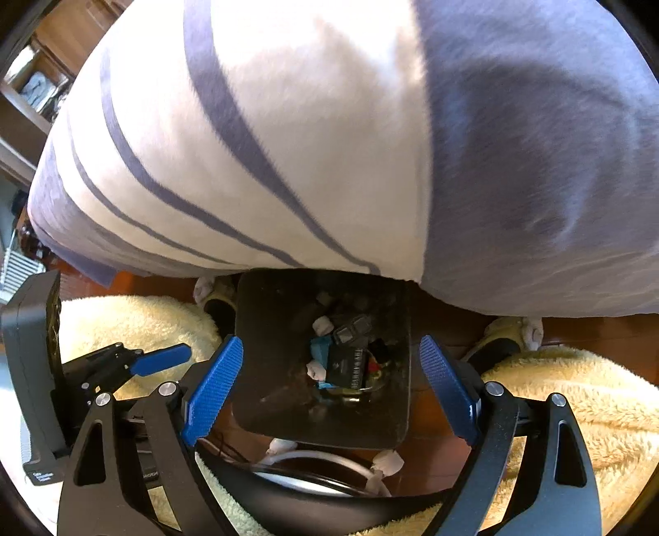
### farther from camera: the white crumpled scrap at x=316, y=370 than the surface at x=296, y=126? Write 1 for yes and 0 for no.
1

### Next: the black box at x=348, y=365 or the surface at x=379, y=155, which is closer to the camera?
The surface at x=379, y=155.

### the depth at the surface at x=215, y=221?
106 millimetres.

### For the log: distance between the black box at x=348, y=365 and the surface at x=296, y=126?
409 millimetres.

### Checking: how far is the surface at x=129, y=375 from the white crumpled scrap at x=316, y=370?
326 millimetres.

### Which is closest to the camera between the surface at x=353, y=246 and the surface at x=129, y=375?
The surface at x=353, y=246.

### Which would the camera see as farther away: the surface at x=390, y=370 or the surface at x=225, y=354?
The surface at x=390, y=370.

